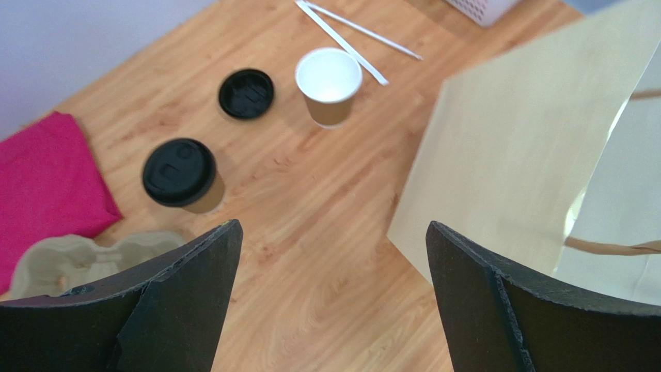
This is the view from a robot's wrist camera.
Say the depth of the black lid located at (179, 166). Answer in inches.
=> 15.6in
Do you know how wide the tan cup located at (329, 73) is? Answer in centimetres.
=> 8.5cm
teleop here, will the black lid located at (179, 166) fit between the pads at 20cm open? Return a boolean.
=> true
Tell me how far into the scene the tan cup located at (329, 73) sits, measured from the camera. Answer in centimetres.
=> 45.4cm
